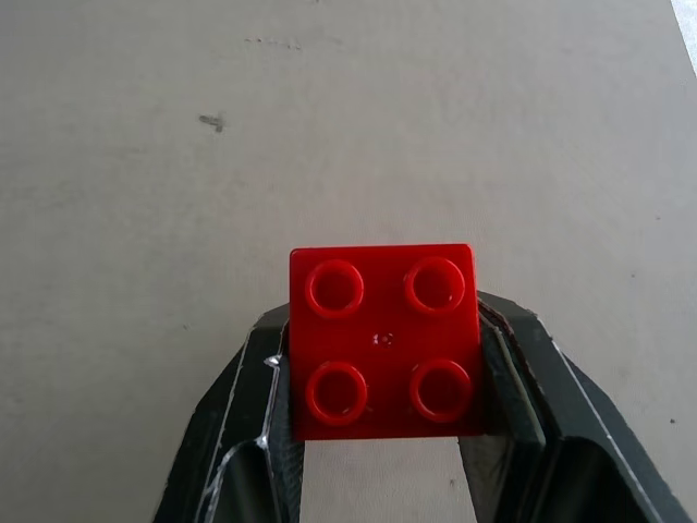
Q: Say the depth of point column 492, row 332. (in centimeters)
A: Around 7.2 centimeters
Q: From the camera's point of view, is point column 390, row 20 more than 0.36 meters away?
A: Nope
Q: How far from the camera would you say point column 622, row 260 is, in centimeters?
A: Around 13.6 centimeters
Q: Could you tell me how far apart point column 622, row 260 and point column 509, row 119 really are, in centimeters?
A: Around 6.0 centimeters
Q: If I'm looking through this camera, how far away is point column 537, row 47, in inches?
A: Around 6.3 inches
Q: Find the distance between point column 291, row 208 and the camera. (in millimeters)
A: Around 134 millimeters
